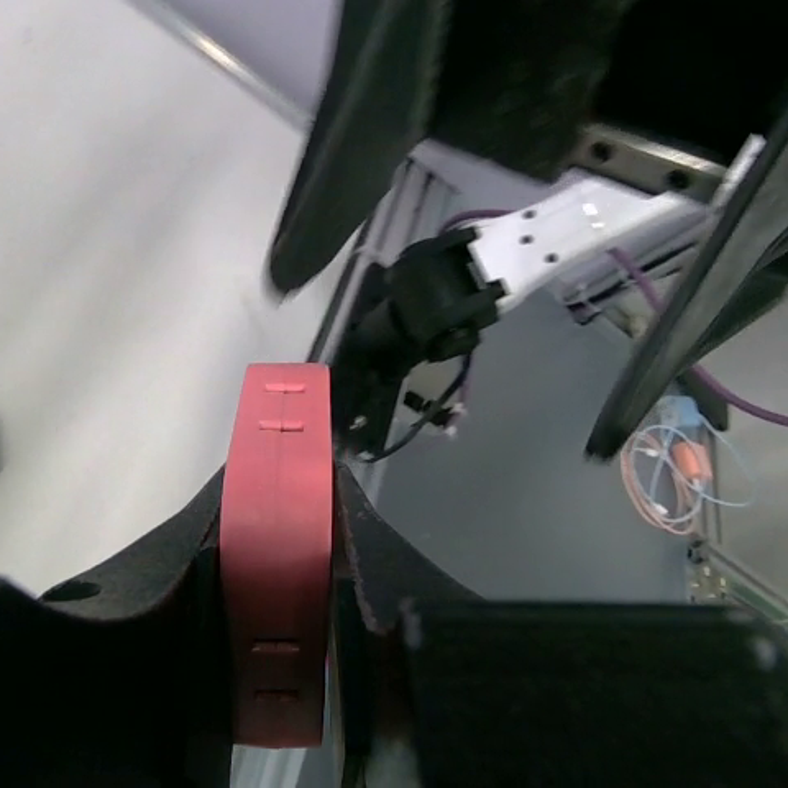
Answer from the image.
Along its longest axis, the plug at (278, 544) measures 7.0 centimetres.
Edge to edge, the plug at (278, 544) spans 1.6 centimetres.
